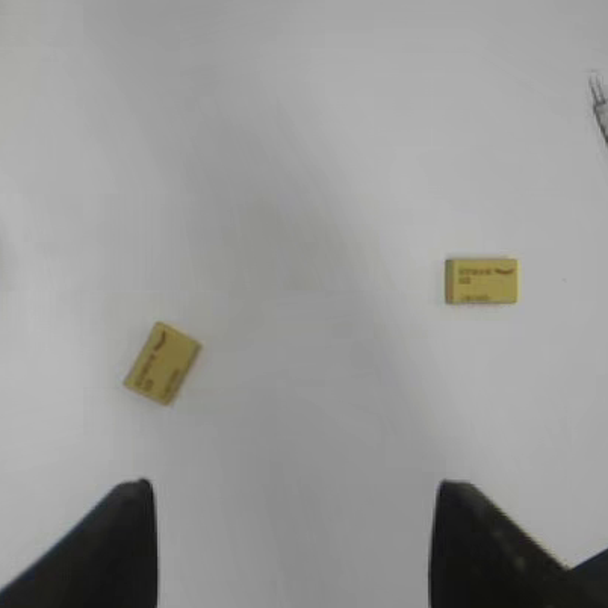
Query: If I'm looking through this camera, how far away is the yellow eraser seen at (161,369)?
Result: Somewhere near 12.9 in.
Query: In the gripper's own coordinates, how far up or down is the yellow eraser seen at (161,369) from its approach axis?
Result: Shift 2.2 in down.
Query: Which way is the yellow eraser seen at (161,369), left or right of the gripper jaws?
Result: Pretty sure it's left.
